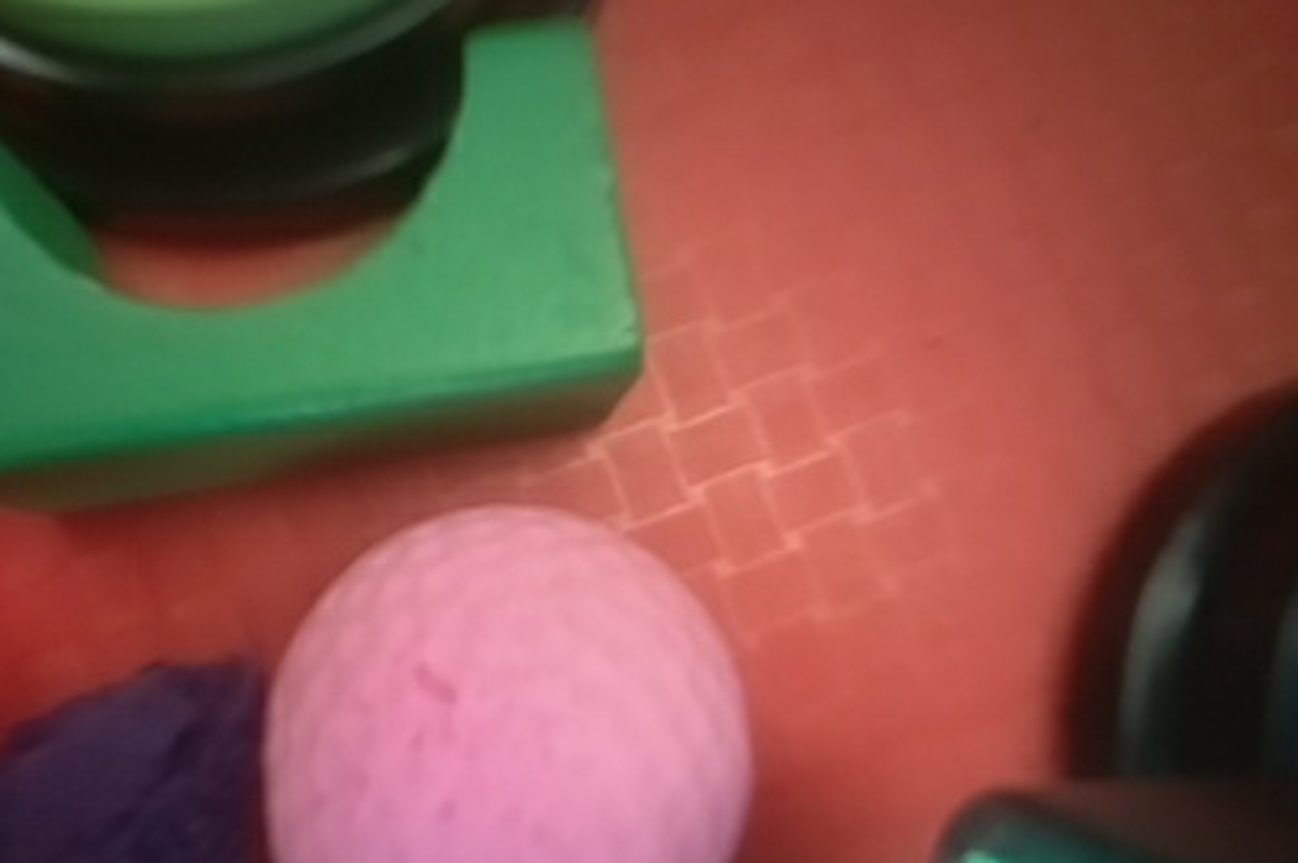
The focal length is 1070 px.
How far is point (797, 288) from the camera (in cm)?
11.3
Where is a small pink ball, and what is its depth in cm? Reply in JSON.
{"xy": [510, 732], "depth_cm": 7.9}
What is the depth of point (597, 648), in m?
0.08
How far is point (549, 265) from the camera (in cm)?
8.2
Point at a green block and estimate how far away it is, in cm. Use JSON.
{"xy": [46, 388], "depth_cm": 8.0}
